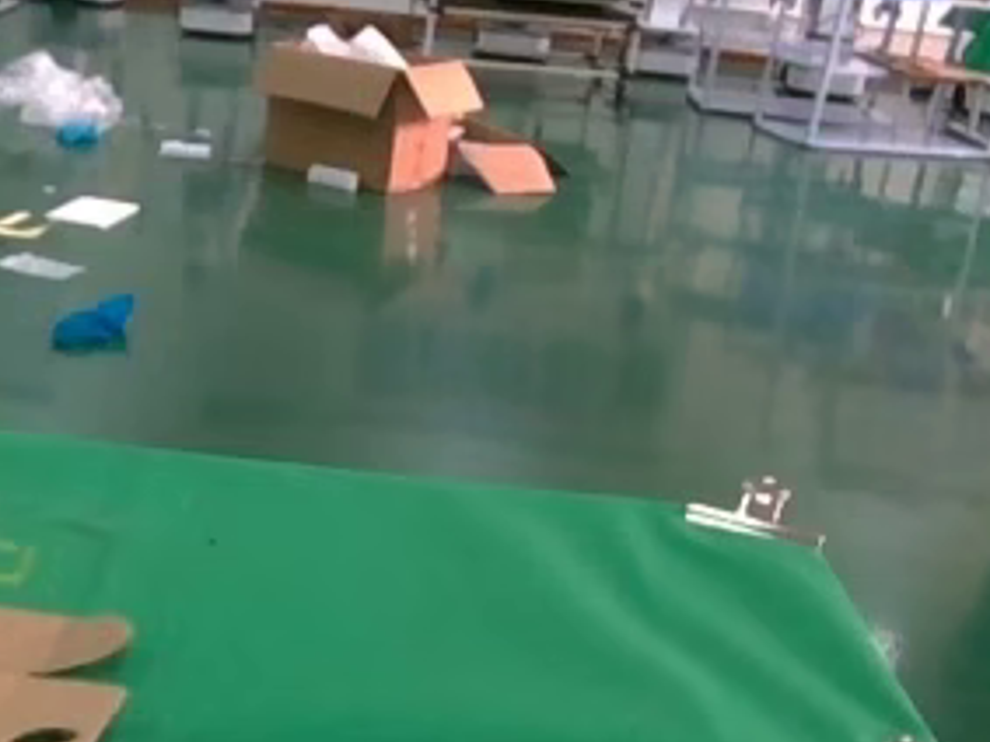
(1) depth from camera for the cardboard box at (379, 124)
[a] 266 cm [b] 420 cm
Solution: [b]
